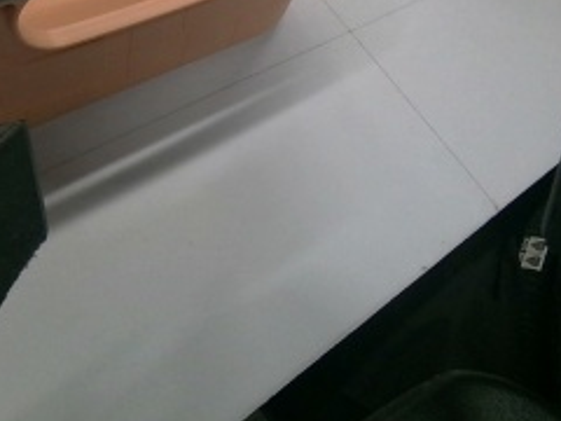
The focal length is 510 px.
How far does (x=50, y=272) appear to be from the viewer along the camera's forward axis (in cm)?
16.5

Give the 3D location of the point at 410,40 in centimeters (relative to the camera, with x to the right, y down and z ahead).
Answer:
(6.4, -8.4, 25.0)

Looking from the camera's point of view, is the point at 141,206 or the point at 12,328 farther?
the point at 141,206

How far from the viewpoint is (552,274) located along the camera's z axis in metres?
0.279

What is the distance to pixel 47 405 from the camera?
0.496 feet

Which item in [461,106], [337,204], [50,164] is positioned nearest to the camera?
[50,164]

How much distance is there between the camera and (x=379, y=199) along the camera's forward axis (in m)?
0.210

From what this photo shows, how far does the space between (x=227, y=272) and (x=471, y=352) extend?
152mm

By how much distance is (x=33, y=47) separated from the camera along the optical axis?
0.134 m

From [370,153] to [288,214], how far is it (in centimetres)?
4.8

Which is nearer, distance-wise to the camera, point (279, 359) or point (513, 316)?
point (279, 359)

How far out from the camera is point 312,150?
0.688ft

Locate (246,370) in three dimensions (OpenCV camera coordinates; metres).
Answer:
(-0.011, 0.053, 0.171)

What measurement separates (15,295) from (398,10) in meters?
0.216

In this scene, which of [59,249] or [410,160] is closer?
[59,249]

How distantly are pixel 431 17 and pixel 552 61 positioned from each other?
7.3 cm

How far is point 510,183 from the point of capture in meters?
0.233

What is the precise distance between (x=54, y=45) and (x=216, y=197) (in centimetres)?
7.7

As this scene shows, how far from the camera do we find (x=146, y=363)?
163 millimetres

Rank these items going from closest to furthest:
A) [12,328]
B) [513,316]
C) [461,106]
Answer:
[12,328] < [461,106] < [513,316]

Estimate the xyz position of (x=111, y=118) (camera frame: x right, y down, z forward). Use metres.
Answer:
(-0.065, -0.035, 0.190)

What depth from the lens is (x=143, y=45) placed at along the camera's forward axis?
16.9cm

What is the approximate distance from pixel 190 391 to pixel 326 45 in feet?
0.522
